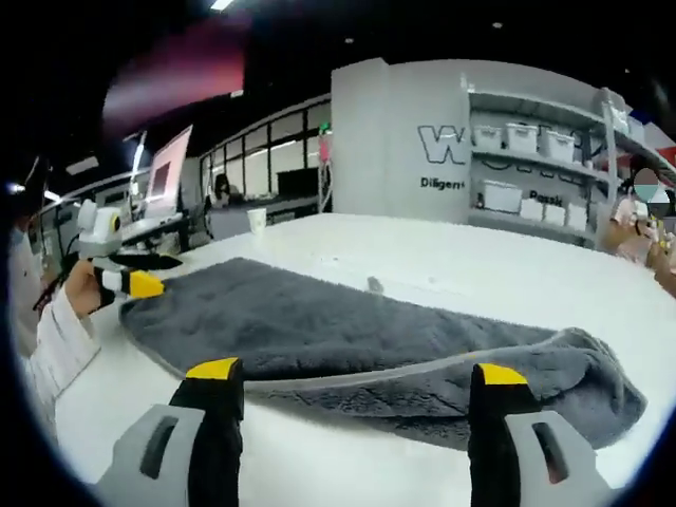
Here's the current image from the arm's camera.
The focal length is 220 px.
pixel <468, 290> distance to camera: 0.31 m.
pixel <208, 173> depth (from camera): 5.33 m.
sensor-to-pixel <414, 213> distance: 2.56 m.
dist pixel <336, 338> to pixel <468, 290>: 0.22 m.
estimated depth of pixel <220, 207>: 2.62 m.
